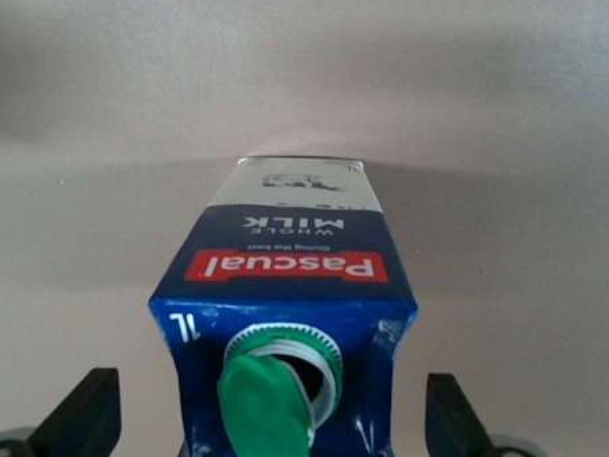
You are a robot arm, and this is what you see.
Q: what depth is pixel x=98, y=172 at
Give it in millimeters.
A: 318 millimeters
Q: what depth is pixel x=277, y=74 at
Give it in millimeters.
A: 297 millimeters
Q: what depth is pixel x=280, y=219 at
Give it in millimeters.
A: 194 millimeters
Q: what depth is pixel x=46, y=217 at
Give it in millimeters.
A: 327 millimeters
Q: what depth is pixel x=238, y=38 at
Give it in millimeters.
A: 291 millimeters
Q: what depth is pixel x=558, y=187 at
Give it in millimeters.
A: 318 millimeters
